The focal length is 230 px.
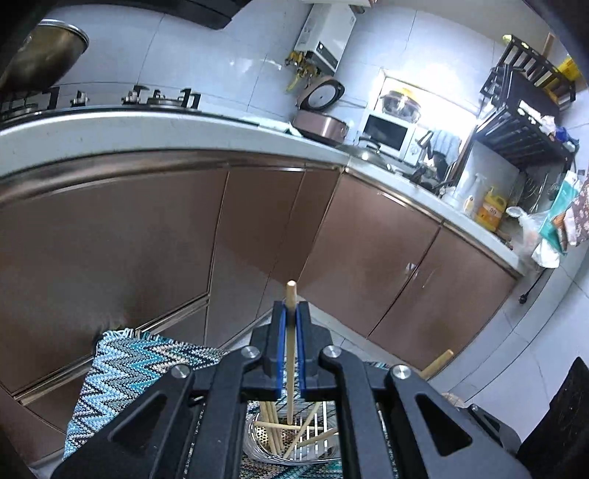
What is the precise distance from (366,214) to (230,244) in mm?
585

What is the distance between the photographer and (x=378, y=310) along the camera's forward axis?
3.111ft

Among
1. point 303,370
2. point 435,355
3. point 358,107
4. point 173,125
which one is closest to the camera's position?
point 303,370

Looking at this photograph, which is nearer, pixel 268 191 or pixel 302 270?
pixel 268 191

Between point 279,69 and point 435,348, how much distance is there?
5.375 feet

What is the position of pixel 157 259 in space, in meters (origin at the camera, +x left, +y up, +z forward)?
(0.228, -0.020, 0.336)

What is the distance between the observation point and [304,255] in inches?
39.88

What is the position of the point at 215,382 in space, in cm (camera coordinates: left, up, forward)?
(2.6, -4.5, 6.3)

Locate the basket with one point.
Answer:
(257, 445)

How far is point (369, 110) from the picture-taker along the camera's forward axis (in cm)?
118.8

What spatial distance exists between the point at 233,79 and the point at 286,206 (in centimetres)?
71.3

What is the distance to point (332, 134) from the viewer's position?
1129 mm

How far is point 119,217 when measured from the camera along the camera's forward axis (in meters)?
0.24

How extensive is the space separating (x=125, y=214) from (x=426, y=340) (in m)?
1.16

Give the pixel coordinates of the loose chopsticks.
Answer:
(274, 429)

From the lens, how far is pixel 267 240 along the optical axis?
2.141ft

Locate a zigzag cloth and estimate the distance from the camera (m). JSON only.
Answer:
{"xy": [122, 372], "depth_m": 0.239}

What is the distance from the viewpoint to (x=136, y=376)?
24.8 centimetres

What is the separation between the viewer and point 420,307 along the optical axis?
2.762 ft

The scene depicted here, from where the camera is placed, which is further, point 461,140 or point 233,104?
point 461,140
